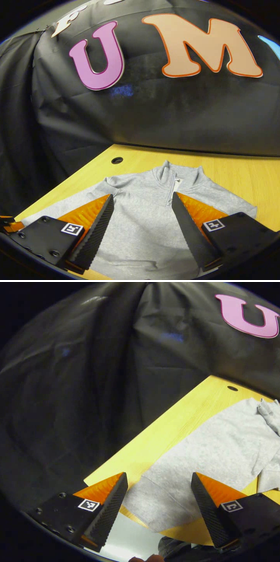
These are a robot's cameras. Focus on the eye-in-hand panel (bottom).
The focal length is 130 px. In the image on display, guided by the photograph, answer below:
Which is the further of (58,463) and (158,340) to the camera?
(158,340)

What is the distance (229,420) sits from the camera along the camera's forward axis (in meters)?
0.24

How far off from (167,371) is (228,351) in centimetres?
34.2

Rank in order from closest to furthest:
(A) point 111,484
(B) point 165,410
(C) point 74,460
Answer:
1. (A) point 111,484
2. (C) point 74,460
3. (B) point 165,410

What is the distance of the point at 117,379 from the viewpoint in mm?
543

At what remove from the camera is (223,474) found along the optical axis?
14.6cm

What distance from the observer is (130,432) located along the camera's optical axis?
0.81 m

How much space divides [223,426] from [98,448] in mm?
552

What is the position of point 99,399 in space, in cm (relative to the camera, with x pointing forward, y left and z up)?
(50.0, 17.4, 10.4)

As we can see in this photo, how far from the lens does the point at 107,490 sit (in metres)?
0.10

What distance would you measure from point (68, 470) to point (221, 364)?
3.024 feet

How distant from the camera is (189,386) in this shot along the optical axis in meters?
0.61

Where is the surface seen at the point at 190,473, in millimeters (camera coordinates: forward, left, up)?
(158, -72, -88)

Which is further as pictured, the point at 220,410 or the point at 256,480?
the point at 220,410

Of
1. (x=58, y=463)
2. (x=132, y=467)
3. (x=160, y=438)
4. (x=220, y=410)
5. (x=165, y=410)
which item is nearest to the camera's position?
(x=132, y=467)

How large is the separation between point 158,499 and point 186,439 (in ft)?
0.43

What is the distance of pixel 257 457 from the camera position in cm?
14.5

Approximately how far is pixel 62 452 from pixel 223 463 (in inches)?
20.23

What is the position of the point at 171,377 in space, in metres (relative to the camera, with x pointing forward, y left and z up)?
(0.606, -0.158, 0.273)

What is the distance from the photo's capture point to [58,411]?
0.35m

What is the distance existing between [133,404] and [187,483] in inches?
25.56

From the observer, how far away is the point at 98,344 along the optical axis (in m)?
0.35

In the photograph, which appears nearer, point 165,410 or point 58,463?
point 58,463
